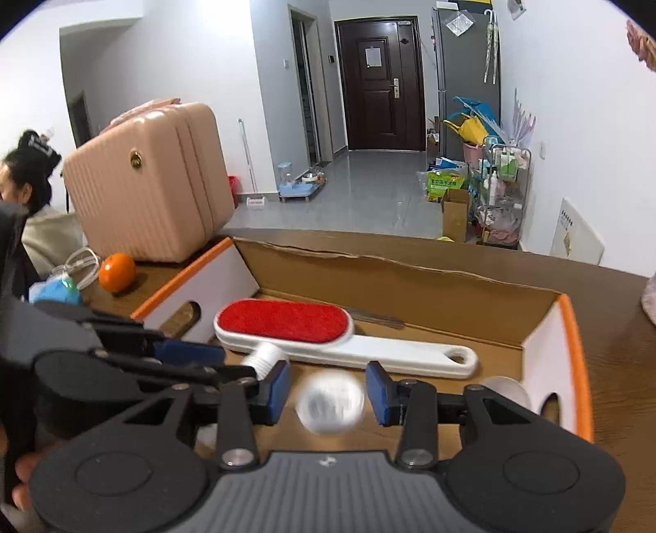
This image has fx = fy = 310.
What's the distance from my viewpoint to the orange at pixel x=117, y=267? 1.2 feet
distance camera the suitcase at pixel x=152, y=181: 1.1 feet
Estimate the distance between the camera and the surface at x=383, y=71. 10.9 feet
